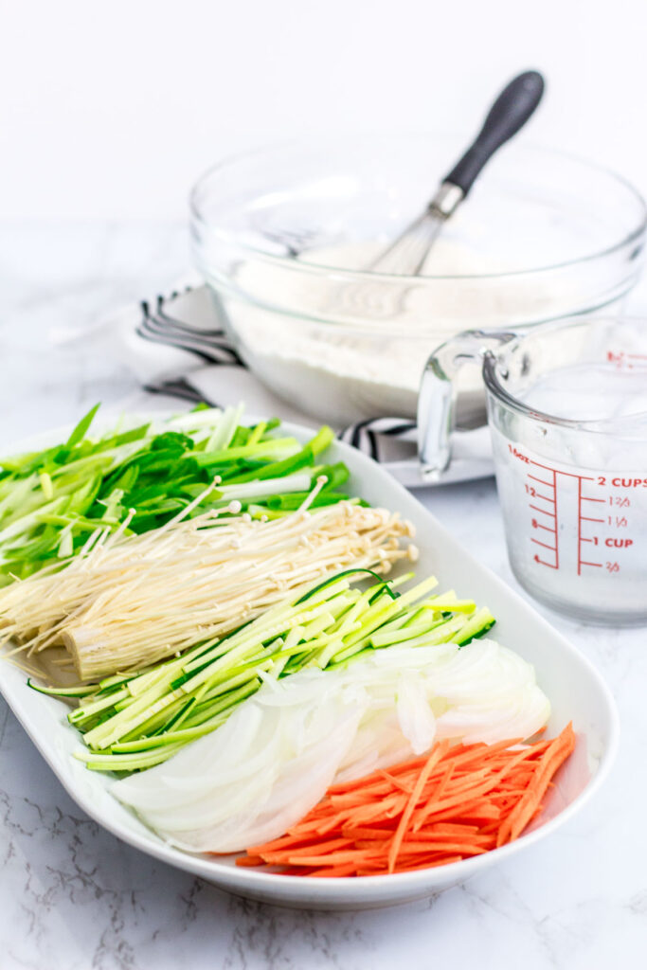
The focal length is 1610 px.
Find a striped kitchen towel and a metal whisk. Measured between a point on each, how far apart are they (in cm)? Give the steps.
Striped kitchen towel: at (225, 379), depth ≈ 91.8 cm
Metal whisk: at (461, 175), depth ≈ 87.0 cm
Gap in the image plane ≈ 16.9 cm
Depth gap = 91.8 − 87.0 = 4.8 cm
Distance = √(gap in the image plane² + depth gap²) = √(16.9² + 4.8²) = 17.6 cm
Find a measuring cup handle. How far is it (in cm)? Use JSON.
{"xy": [447, 394], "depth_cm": 75.6}
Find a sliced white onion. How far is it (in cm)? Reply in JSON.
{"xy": [330, 737], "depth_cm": 60.6}
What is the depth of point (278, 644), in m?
0.663
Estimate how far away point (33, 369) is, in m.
0.975
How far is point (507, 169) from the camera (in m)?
0.979
